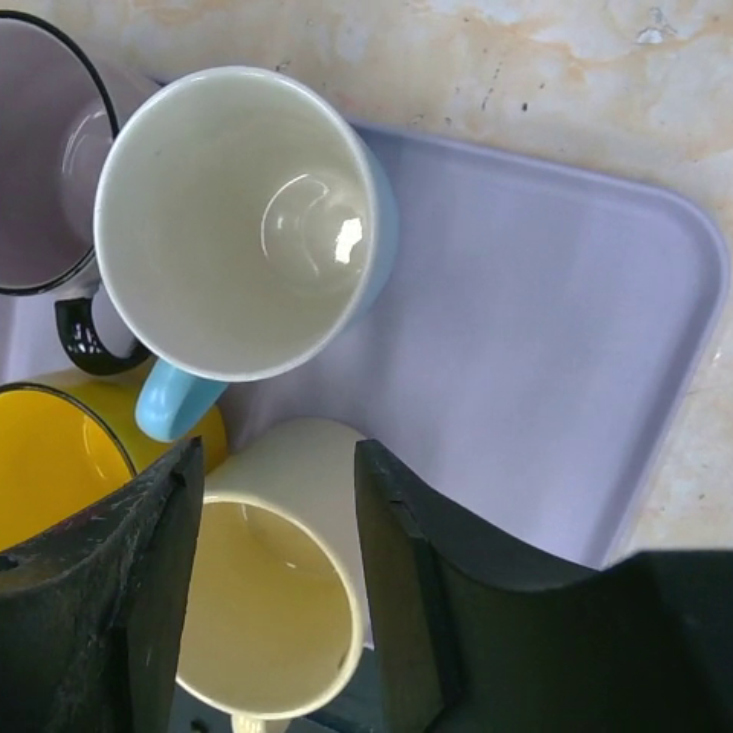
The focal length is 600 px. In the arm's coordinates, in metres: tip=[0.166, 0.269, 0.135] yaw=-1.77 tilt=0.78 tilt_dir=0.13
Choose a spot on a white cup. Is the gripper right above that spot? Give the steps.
White cup: at (245, 209)
Spot straight below the gripper: (367, 380)
Error right in the picture ≈ -0.046 m
Error up in the picture ≈ 0.070 m
Picture right, in the arm's axes = (cos(yaw), sin(yaw)) = (cos(-1.77), sin(-1.77)) = (-0.198, -0.980)
Picture up, in the arm's axes = (-sin(yaw), cos(yaw)) = (0.980, -0.198)
Move = error right × picture right + error up × picture up = -0.046 × (-0.198, -0.980) + 0.070 × (0.980, -0.198) = (0.078, 0.031) m
Target = tip + move = (0.166, 0.269) + (0.078, 0.031) = (0.244, 0.300) m
Distance to move = √(0.078² + 0.031²) = 0.084 m
Lined up (within 0.02 m)? 0.084 ≥ 0.02, so no
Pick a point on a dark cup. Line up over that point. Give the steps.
Dark cup: at (11, 118)
Spot straight below the gripper: (367, 380)
Error right in the picture ≈ -0.137 m
Error up in the picture ≈ 0.107 m
Picture right, in the arm's axes = (cos(yaw), sin(yaw)) = (cos(-1.77), sin(-1.77)) = (-0.198, -0.980)
Picture up, in the arm's axes = (-sin(yaw), cos(yaw)) = (0.980, -0.198)
Move = error right × picture right + error up × picture up = -0.137 × (-0.198, -0.980) + 0.107 × (0.980, -0.198) = (0.132, 0.113) m
Target = tip + move = (0.166, 0.269) + (0.132, 0.113) = (0.298, 0.382) m
Distance to move = √(0.132² + 0.113²) = 0.174 m
Lined up to begin with (within 0.02 m)? 0.174 ≥ 0.02, so no
